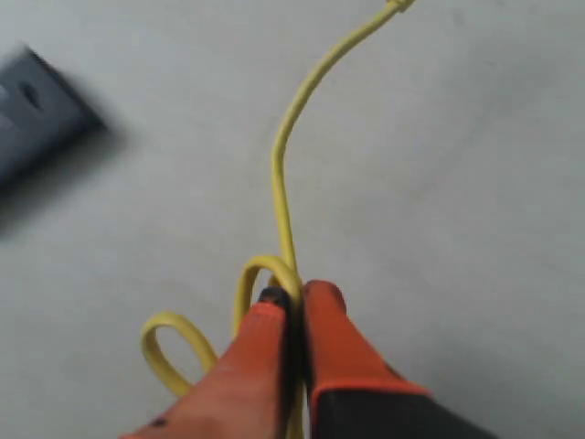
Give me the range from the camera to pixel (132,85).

0.235 meters

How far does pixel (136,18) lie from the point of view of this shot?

0.242 meters

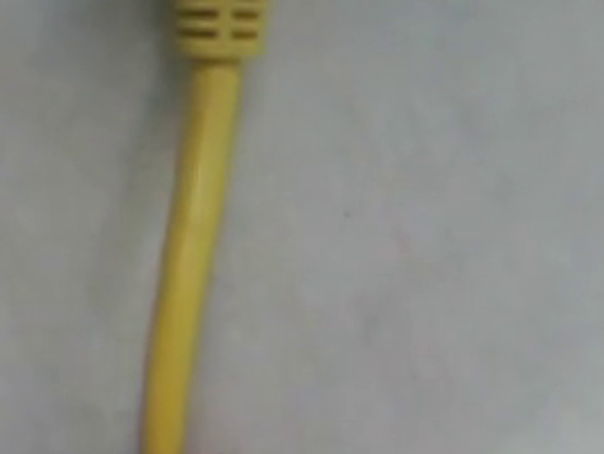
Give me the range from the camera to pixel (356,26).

0.137 meters

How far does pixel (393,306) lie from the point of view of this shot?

0.144 meters

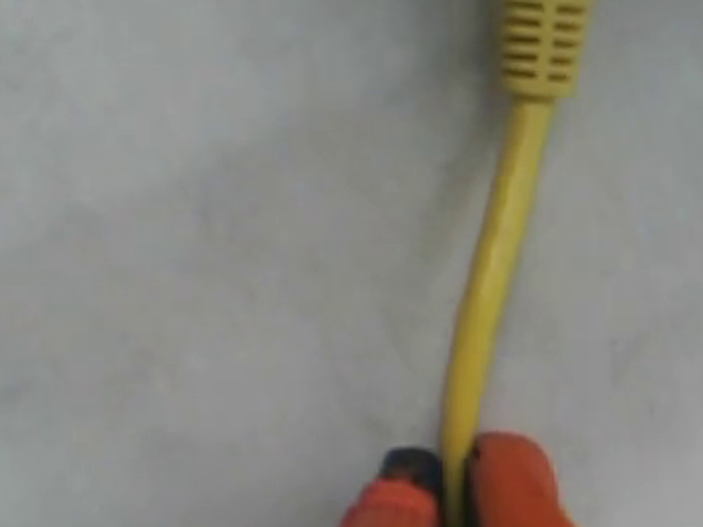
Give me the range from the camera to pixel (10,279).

0.128 meters

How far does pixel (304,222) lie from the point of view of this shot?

0.132 meters

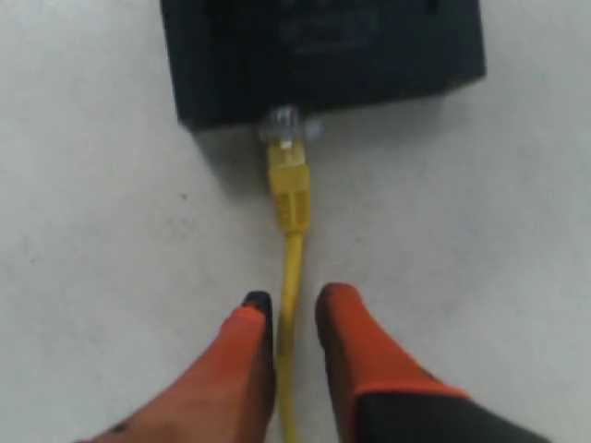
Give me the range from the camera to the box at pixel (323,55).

0.121 meters

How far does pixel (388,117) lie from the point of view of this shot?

0.148 meters

